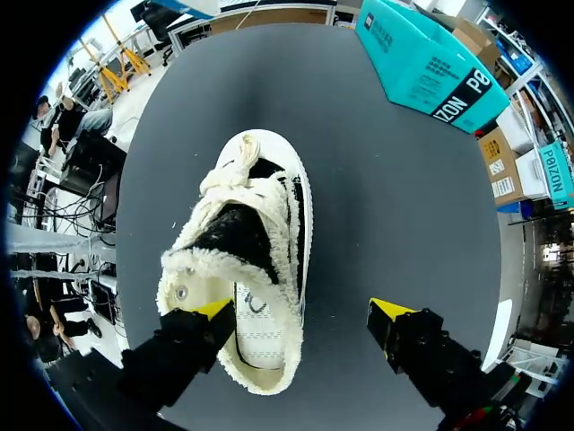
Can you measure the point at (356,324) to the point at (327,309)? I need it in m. around 0.041 m
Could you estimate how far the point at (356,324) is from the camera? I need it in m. around 0.187 m
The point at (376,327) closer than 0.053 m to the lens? no
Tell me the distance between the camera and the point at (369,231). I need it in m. around 0.202 m
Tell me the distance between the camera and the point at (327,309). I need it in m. around 0.188 m
